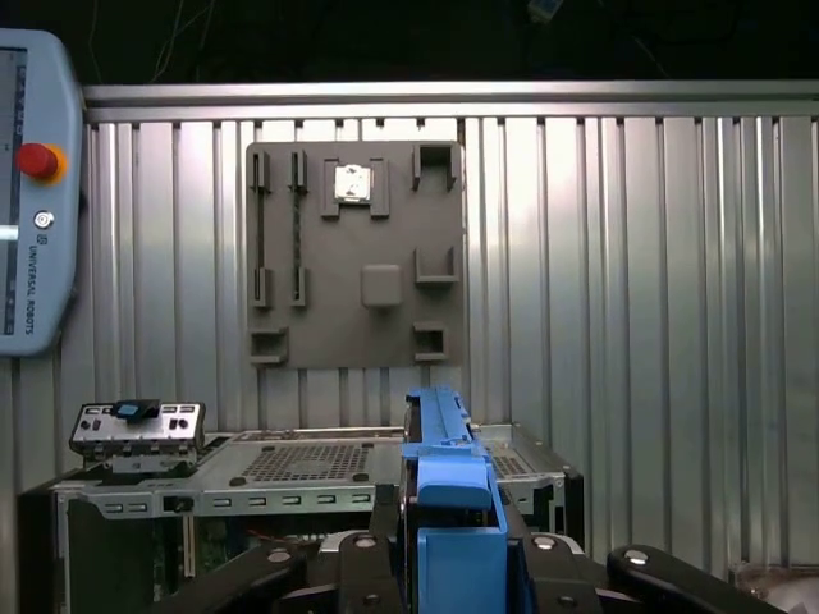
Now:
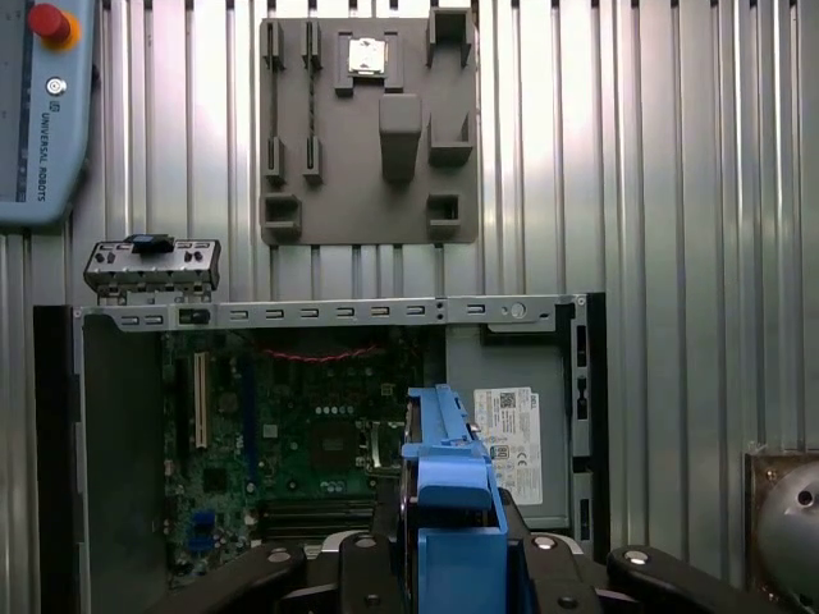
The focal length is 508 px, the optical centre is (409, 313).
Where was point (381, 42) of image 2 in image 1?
[367, 169]
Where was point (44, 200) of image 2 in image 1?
[31, 333]
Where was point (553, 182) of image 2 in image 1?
[539, 302]
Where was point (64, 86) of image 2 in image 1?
[52, 219]
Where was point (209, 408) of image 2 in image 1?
[198, 534]
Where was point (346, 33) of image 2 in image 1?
[332, 160]
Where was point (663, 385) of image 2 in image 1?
[647, 502]
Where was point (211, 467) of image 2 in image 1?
hidden
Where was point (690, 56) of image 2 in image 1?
[675, 175]
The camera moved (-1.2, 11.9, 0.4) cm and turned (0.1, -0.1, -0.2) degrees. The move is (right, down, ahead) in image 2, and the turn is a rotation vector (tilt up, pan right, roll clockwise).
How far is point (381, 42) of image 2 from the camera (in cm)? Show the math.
Match in image 1: (367, 169)
Lens distortion: small
Without the rotation = (367, 169) rotated by (-0.1, 0.1, 0.2) degrees = (368, 170)
Parallax in y = 170 − 42 = 128 px
Pixels from centre = 170 − 313 = -143 px
Depth = (focal length × move down − pixels from centre × move ahead) / parallax = (508 × 11.9 − (-143) × 0.4) / 128 = (6045.2 − (-57.2)) / 128 = 6102.4 / 128 = 47.7 cm
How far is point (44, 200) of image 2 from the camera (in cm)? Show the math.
Match in image 1: (31, 333)
Lens distortion: small
Without the rotation = (31, 333) rotated by (-0.1, 0.1, 0.2) degrees = (32, 333)
Parallax in y = 333 − 200 = 133 px
Pixels from centre = 333 − 313 = 20 px
Depth = (focal length × move down − pixels from centre × move ahead) / parallax = (508 × 11.9 − 20 × 0.4) / 133 = (6045.2 − 8) / 133 = 6037.2 / 133 = 45.4 cm
